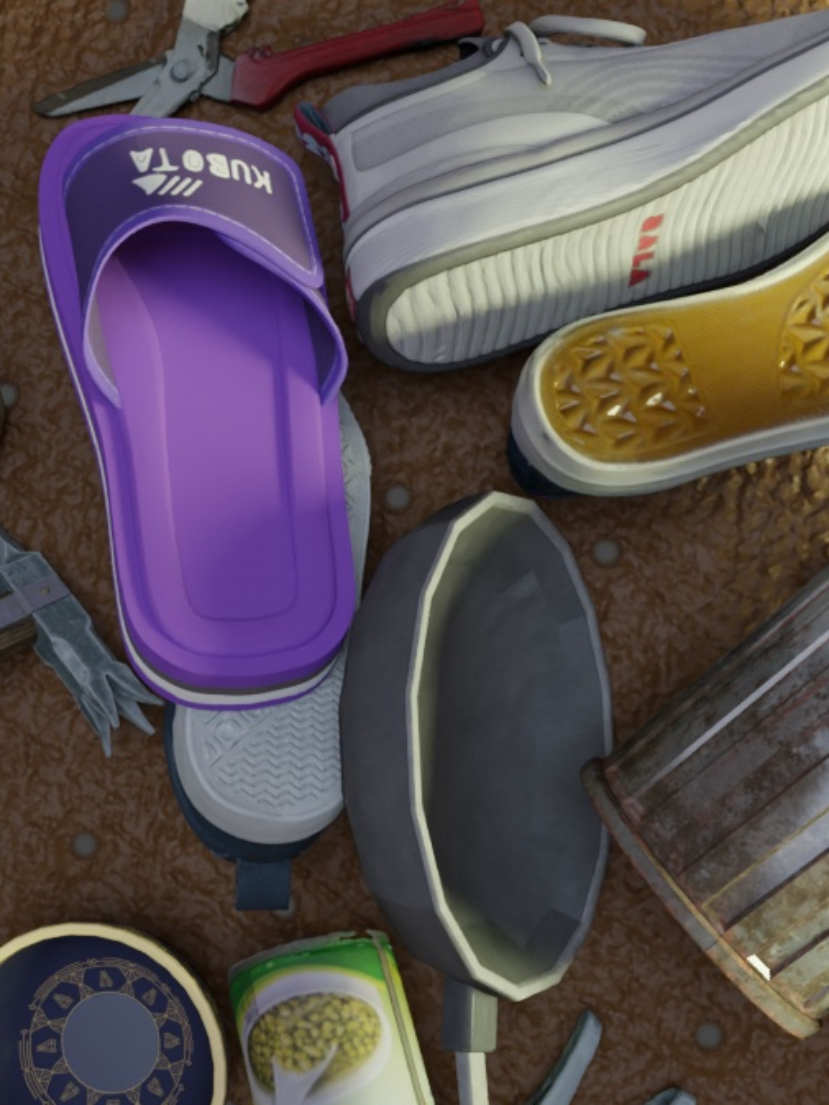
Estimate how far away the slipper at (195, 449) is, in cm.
54.7
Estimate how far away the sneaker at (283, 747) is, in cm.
59.5
